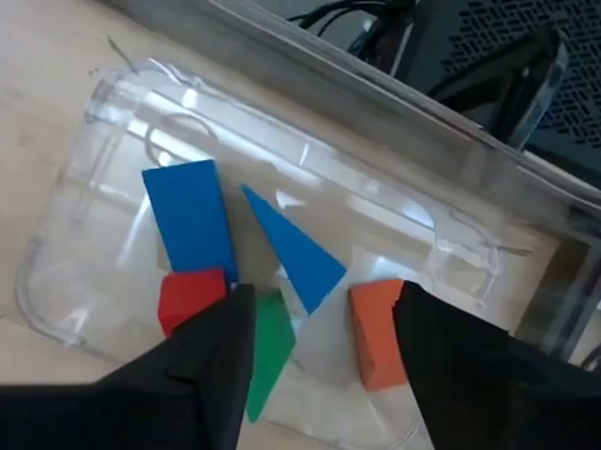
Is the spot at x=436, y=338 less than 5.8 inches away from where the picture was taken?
yep
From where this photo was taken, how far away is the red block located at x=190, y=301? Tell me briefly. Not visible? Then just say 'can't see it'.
Close to 7.1 inches.
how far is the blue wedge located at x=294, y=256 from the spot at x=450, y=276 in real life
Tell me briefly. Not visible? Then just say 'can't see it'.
About 3.9 inches.
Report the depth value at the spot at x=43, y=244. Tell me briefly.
Close to 7.6 inches.
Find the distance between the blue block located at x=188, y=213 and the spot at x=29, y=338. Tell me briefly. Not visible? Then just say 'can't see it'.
About 4.2 inches.
